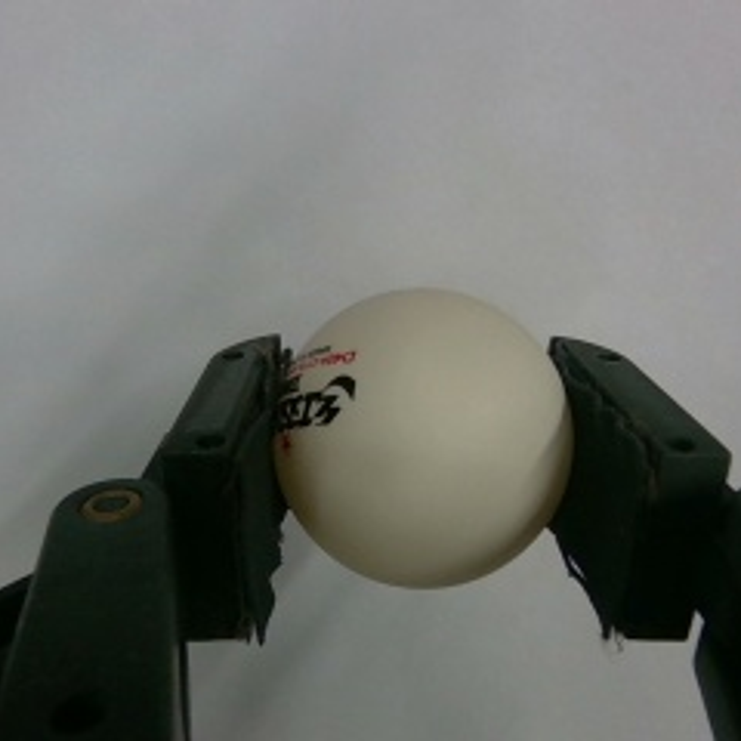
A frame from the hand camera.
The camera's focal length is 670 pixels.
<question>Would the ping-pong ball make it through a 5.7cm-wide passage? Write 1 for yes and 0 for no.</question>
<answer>1</answer>
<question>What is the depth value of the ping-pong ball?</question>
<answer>7.0cm</answer>
